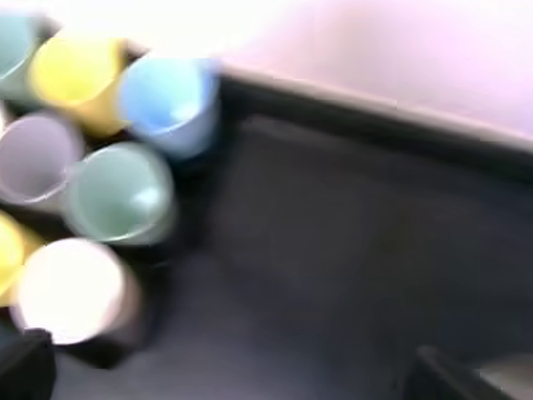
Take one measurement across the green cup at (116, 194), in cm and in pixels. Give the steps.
True span ~ 8.2 cm
Edge pixels: (64, 194), (172, 194)
Span in pixels = 172 - 64 = 108 px
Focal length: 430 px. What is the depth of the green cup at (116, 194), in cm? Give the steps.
Depth = focal length * true span / span in pixels = 430 * 8.2 / 108 = 32.6 cm
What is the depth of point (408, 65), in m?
0.291
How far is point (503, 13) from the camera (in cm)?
22.8
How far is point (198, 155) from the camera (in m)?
0.380
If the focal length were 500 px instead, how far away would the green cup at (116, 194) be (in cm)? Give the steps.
Depth = focal length * true span / span in pixels = 500 * 8.2 / 108 = 38.0 cm
